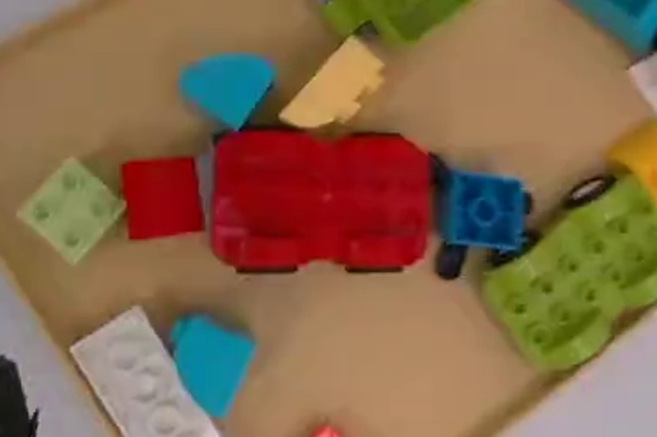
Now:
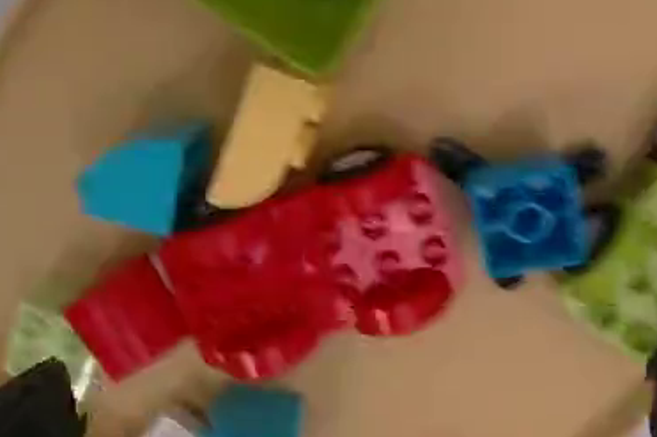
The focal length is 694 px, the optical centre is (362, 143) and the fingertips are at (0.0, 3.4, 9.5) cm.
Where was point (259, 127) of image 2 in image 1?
[333, 79]
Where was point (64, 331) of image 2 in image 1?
[99, 192]
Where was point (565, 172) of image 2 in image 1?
[518, 183]
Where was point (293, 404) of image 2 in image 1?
[246, 338]
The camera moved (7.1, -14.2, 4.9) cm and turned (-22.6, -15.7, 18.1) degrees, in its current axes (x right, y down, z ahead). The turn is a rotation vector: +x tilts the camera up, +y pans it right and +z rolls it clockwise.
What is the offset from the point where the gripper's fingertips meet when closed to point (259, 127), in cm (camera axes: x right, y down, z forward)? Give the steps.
In image 1: (333, 79)
Lens distortion: small
Corrected for the turn = (333, 79) rotated by (22.6, 15.7, -18.1) degrees = (464, -244)
Shift in y = -244 - 127 = -371 px
Pixels from centre = -244 - 143 = -387 px
Depth = (focal length * move down - pixels from centre * move ahead) / shift = (694 * (-14.2) - (-387) * 4.9) / (-371) = (-9854.8 - (-1896.3)) / (-371) = -7958.5 / (-371) = 21.5 cm
Right of the camera = (x - centre x) * depth / focal length = (259 - 362) * 21.5 / 694 = -3.2 cm
Down from the camera = (y - centre y) * depth / focal length = (127 - 143) * 21.5 / 694 = -0.5 cm
Offset = (right, down, depth) - fingertips = (-3.2, -0.5, 21.5) - (0.0, 3.4, 9.5) = (-3.2, -3.9, 12.0) cm
Between the fingers? no
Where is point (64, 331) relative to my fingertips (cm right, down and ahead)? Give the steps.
In image 1: (99, 192)
Lens distortion: small
Corrected for the turn = (99, 192) rotated by (22.6, 15.7, -18.1) degrees = (279, -32)
Shift in y = -32 - 331 = -363 px
Pixels from centre = -32 - 143 = -175 px
Depth = (focal length * move down - pixels from centre * move ahead) / shift = (694 * (-14.2) - (-175) * 4.9) / (-363) = (-9854.8 - (-857.5)) / (-363) = -8997.3 / (-363) = 24.8 cm
Right of the camera = (x - centre x) * depth / focal length = (64 - 362) * 24.8 / 694 = -10.6 cm
Down from the camera = (y - centre y) * depth / focal length = (331 - 143) * 24.8 / 694 = 6.7 cm
Offset = (right, down, depth) - fingertips = (-10.6, 6.7, 24.8) - (0.0, 3.4, 9.5) = (-10.6, 3.3, 15.3) cm
Between the fingers? no
